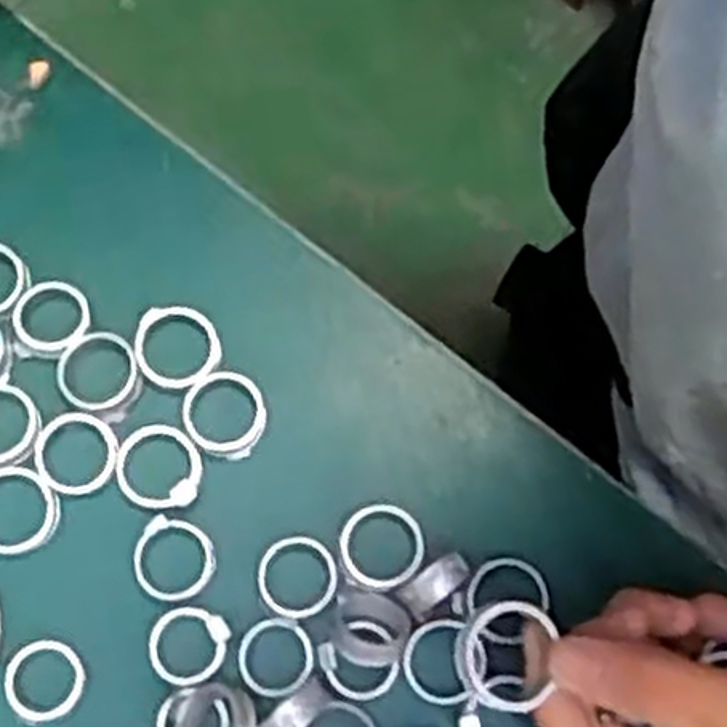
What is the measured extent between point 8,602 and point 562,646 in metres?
0.178

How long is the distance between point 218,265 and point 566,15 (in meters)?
0.940

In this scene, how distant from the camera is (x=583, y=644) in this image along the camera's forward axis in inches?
12.57

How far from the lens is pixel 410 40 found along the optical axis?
1.225m

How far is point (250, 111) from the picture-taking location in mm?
1198

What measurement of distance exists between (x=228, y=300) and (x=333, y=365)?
4.3 centimetres

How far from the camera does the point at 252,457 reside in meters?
0.398

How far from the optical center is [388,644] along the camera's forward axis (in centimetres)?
37.7

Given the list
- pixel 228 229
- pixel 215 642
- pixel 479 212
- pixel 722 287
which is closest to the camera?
pixel 722 287

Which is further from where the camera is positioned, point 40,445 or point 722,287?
point 40,445

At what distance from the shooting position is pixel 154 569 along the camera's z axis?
0.387m

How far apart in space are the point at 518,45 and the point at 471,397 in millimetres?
908

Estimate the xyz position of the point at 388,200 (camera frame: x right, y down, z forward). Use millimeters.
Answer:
(25, -163, 1188)

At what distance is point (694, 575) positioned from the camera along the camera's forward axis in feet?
1.276

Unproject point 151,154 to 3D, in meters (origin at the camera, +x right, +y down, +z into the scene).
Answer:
(-0.076, -0.075, 0.426)

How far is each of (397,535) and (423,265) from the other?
2.611ft

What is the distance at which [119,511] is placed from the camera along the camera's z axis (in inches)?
15.36

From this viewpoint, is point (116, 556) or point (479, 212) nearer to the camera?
point (116, 556)

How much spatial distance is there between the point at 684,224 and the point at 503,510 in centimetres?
14.0

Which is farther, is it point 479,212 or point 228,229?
point 479,212

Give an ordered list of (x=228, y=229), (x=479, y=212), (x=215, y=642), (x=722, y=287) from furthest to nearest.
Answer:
(x=479, y=212) → (x=228, y=229) → (x=215, y=642) → (x=722, y=287)

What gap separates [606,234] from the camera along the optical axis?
0.489 meters

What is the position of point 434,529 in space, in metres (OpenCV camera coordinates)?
(0.023, 0.054, 0.396)
